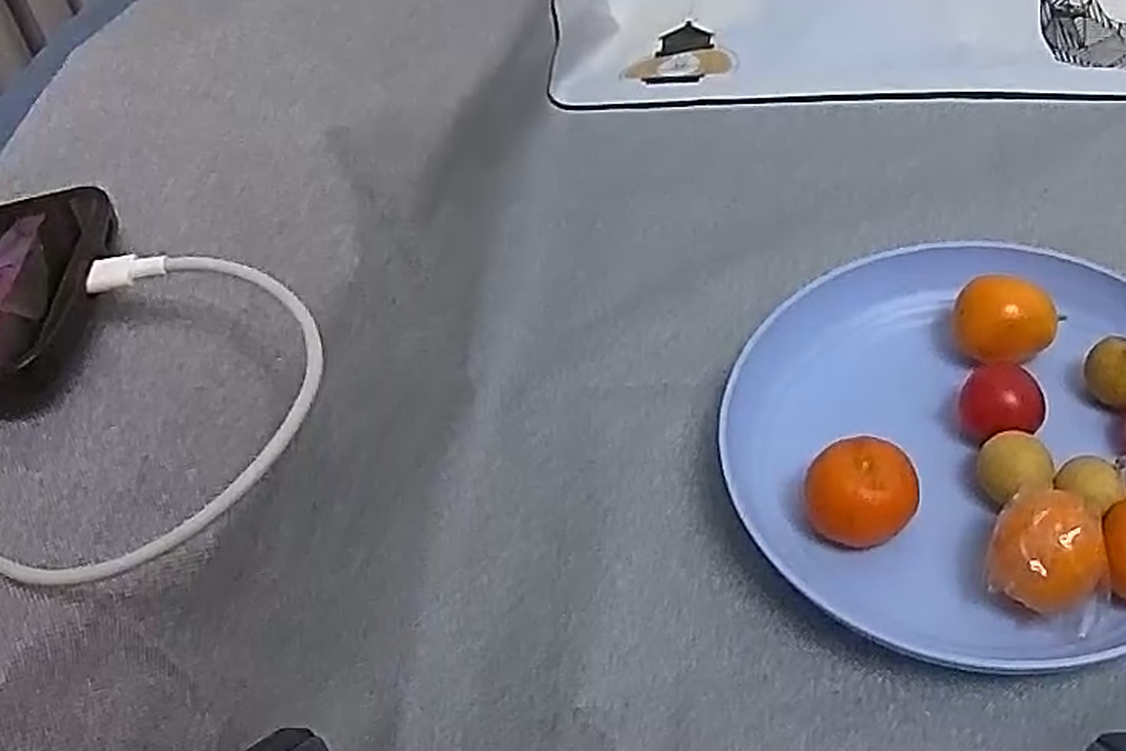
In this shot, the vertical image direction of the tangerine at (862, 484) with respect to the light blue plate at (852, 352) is down.
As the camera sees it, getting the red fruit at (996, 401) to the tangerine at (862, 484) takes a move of 0.052 m left, 0.029 m down and 0.030 m back.
